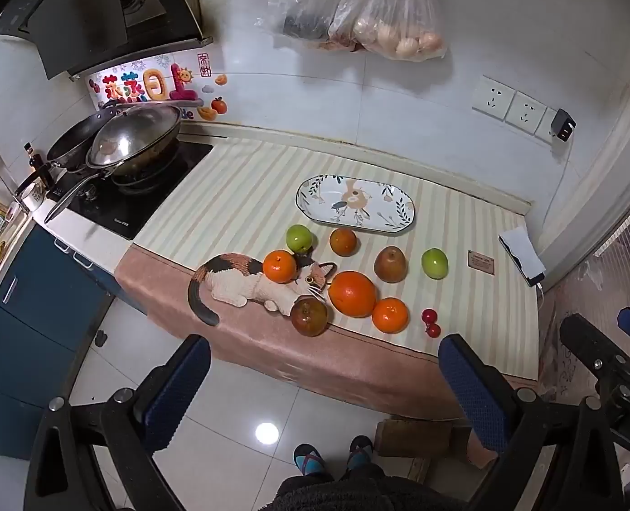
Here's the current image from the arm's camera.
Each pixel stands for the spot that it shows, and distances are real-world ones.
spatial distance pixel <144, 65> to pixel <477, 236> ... 1.170 m
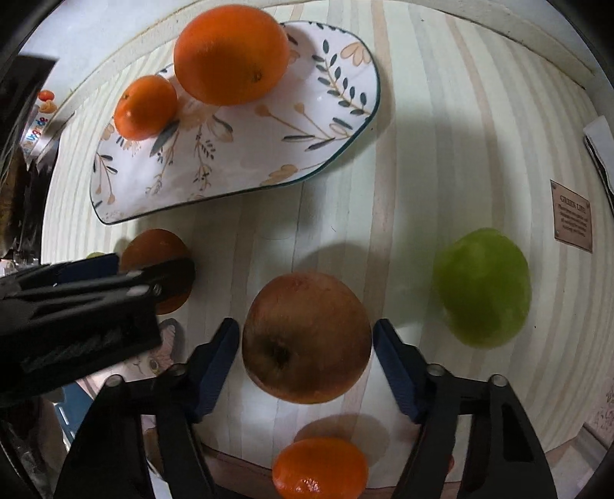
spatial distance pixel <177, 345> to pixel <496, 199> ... 0.259 m
